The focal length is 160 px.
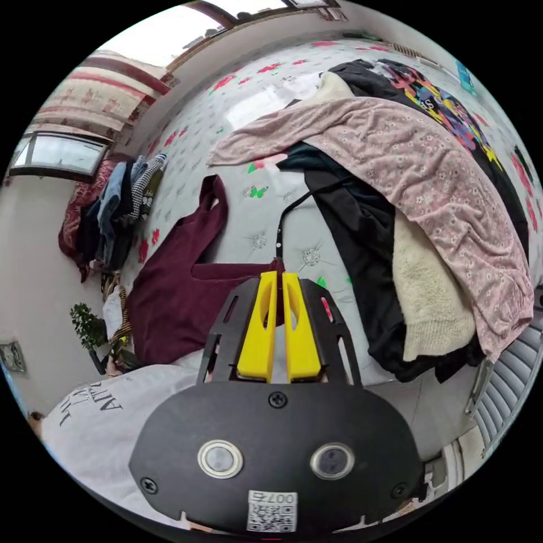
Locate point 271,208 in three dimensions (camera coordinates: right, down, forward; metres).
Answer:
(0.003, -0.141, 0.318)

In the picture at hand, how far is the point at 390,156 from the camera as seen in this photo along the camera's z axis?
155mm

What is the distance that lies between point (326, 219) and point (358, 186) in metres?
0.084

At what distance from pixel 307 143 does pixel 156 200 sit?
68.9cm

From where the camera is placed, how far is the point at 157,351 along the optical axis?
50.7cm

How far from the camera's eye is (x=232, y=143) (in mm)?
358

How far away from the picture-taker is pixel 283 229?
30.6 centimetres

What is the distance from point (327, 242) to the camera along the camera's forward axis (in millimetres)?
270

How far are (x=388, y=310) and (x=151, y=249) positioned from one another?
78.8cm

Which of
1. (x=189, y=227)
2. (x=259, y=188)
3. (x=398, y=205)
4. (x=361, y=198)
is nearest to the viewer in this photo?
(x=398, y=205)

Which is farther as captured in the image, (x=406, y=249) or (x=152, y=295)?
(x=152, y=295)

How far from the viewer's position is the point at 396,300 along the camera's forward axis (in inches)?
7.59

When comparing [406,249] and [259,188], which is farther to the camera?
[259,188]

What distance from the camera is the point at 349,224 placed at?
0.227 m

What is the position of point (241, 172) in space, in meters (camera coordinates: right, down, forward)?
(-0.076, -0.268, 0.361)

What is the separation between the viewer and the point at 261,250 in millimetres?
323

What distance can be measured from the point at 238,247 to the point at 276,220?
0.340 feet

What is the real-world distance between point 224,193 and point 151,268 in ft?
1.340

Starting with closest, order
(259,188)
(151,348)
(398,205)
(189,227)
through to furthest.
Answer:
(398,205) < (259,188) < (189,227) < (151,348)

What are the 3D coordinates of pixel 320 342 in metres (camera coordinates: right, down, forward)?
(0.023, 0.031, 0.068)

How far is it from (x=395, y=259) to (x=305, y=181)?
0.716 feet

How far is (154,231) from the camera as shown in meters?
0.558

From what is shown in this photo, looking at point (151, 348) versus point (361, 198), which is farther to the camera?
point (151, 348)
